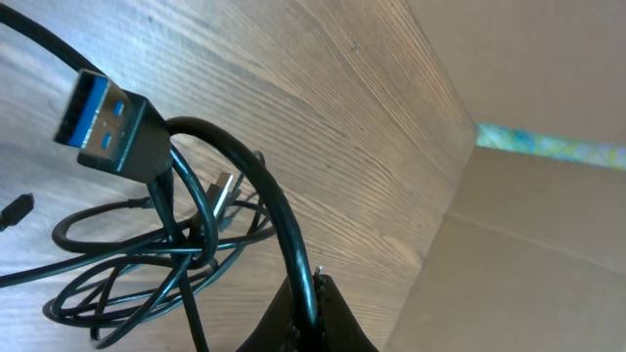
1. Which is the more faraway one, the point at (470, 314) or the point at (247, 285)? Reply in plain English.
The farther one is the point at (470, 314).
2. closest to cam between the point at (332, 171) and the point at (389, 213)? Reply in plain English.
The point at (332, 171) is nearer.
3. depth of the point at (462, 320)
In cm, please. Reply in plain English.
77.1 centimetres from the camera.
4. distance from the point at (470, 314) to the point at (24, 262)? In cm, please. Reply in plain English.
Straight line: 84.1 centimetres.
